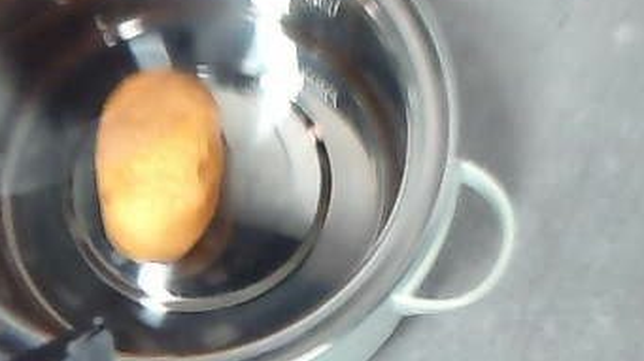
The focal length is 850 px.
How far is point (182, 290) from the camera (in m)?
0.450
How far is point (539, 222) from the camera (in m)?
0.509
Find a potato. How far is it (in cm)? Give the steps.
Pixel: (159, 165)
Edge pixels: (159, 70), (159, 261)
Size in the image = 261 − 70 = 191 px
Physical size ≈ 9.0 cm
Depth = focal length × physical size / size in the image = 850 × 9.0 / 191 = 40.1 cm
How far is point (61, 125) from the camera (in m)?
0.429
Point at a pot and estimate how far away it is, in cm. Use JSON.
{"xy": [272, 180], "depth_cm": 47.4}
